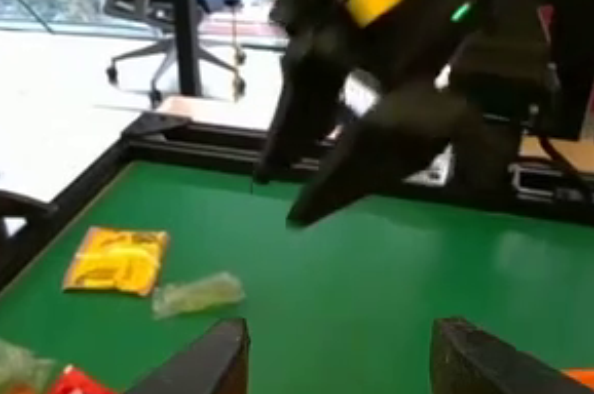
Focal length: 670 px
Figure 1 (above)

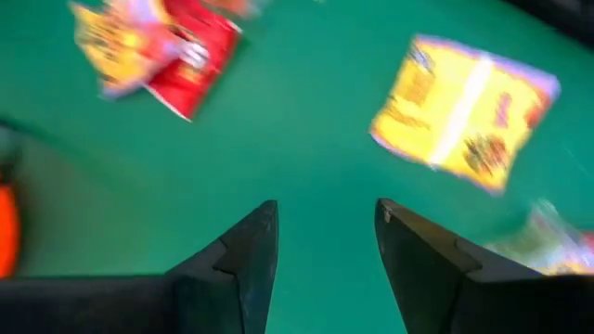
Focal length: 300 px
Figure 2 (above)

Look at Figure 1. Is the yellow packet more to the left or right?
left
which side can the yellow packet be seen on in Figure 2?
right
